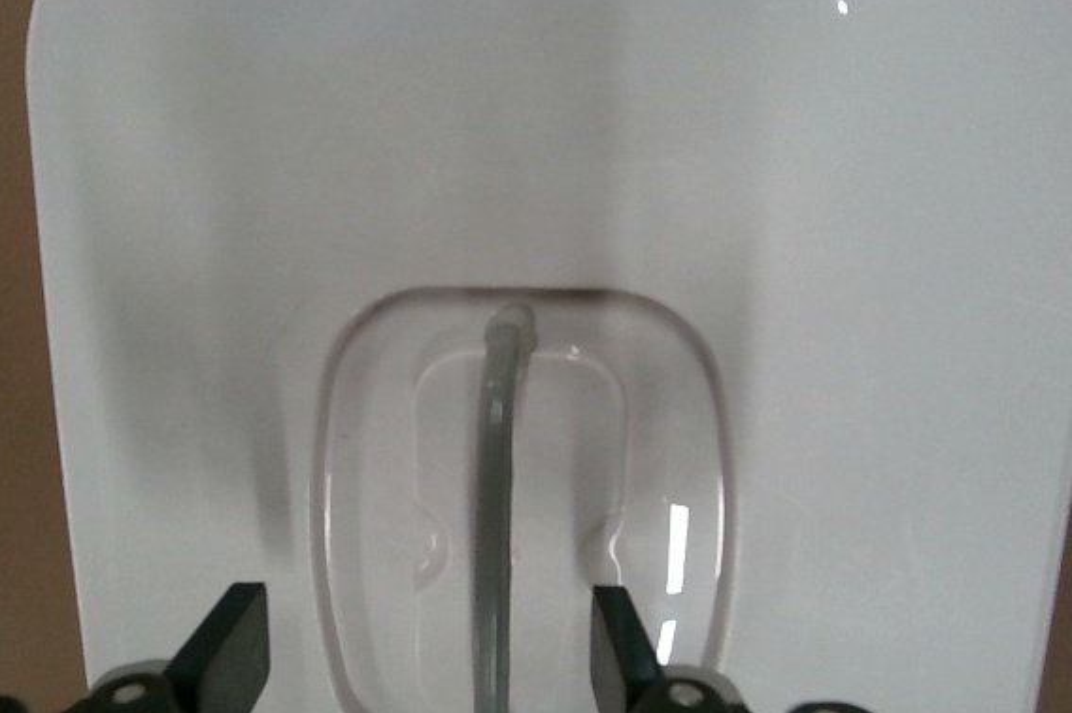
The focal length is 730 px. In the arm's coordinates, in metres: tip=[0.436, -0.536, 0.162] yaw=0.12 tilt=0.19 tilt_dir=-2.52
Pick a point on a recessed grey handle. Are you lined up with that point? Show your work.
Recessed grey handle: pixel (502, 523)
Spot straight below the gripper: (454, 576)
Error right in the image ≈ 0.013 m
Error up in the image ≈ 0.017 m
Image right, in the arm's axes = (cos(yaw), sin(yaw)) = (cos(0.12), sin(0.12)) = (0.993, 0.120)
Image up, in the arm's axes = (-sin(yaw), cos(yaw)) = (-0.120, 0.993)
Move = error right · image right + error up · image up = 0.013 · (0.993, 0.120) + 0.017 · (-0.120, 0.993) = (0.011, 0.018) m
Target = tip + move = (0.436, -0.536) + (0.011, 0.018) = (0.447, -0.518) m
Distance to move = √(0.011² + 0.018²) = 0.021 m
Lined up (within 0.02 m)? 0.021 ≥ 0.02, so no
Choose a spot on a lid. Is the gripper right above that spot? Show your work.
Lid: pixel (429, 146)
Spot straight below the gripper: (454, 576)
Error right in the image ≈ -0.004 m
Error up in the image ≈ 0.110 m
Image right, in the arm's axes = (cos(yaw), sin(yaw)) = (cos(0.12), sin(0.12)) = (0.993, 0.120)
Image up, in the arm's axes = (-sin(yaw), cos(yaw)) = (-0.120, 0.993)
Move = error right · image right + error up · image up = -0.004 · (0.993, 0.120) + 0.110 · (-0.120, 0.993) = (-0.017, 0.109) m
Target = tip + move = (0.436, -0.536) + (-0.017, 0.109) = (0.419, -0.427) m
Distance to move = √((-0.017)² + 0.109²) = 0.110 m
Lined up (within 0.02 m)? 0.110 ≥ 0.02, so no
